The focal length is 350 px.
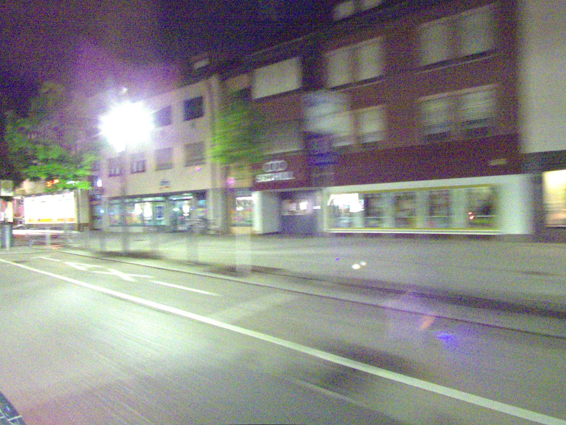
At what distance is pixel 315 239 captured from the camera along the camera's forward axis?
1692 cm

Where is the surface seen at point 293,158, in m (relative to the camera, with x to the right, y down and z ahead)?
(0.45, -2.48, 16.63)

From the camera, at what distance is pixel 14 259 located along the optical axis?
478 inches

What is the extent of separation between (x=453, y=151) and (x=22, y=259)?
16.4 meters

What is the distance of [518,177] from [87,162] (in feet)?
56.5

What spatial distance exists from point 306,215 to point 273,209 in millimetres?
1941

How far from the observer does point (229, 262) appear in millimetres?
10376

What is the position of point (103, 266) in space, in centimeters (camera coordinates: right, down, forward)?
(-520, 151, 995)

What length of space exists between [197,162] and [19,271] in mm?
13150

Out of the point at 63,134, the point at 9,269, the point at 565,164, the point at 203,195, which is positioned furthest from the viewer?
the point at 203,195

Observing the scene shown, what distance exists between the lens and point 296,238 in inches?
683

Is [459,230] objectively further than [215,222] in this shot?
No

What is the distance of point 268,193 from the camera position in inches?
779

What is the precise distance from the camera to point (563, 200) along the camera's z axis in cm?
1299

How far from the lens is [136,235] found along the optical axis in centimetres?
2329

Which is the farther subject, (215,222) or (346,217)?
(215,222)

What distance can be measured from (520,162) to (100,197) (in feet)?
92.4

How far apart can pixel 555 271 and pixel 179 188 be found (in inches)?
754

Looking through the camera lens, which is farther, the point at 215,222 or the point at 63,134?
the point at 215,222

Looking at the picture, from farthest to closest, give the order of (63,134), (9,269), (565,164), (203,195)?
(203,195)
(63,134)
(565,164)
(9,269)

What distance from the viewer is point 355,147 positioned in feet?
52.7

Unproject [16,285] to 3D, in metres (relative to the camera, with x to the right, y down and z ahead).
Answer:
(-5.86, 1.56, 7.47)

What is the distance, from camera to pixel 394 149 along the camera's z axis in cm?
1514
